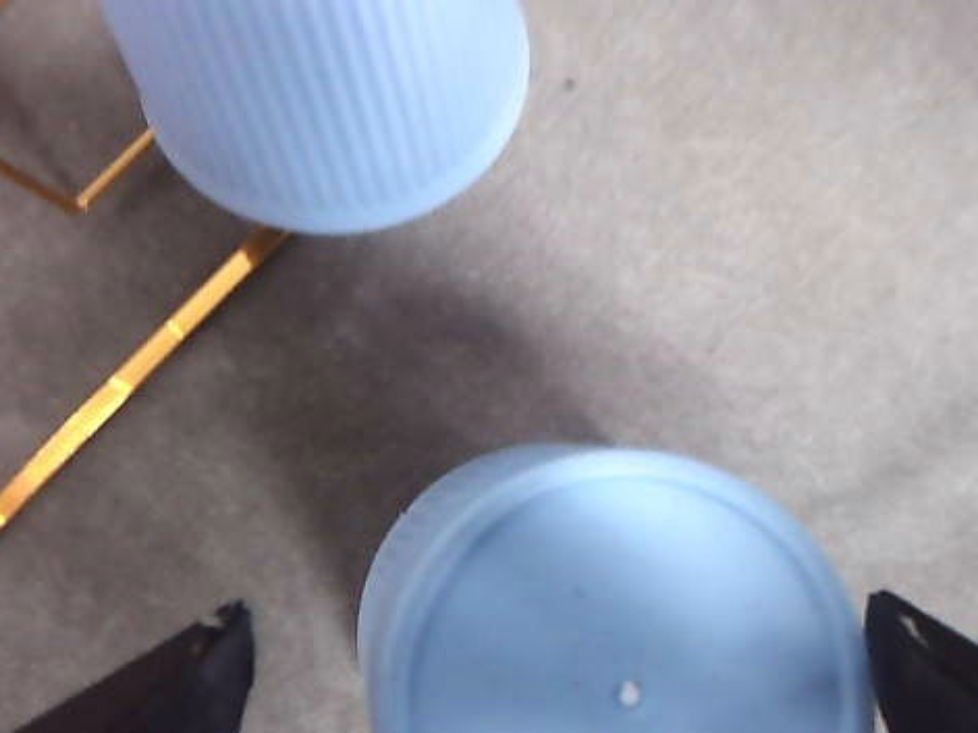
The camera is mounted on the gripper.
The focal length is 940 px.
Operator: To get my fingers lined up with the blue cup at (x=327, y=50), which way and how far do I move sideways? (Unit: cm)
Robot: Left by 3.8 centimetres.
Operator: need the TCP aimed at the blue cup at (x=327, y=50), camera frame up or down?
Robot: Up.
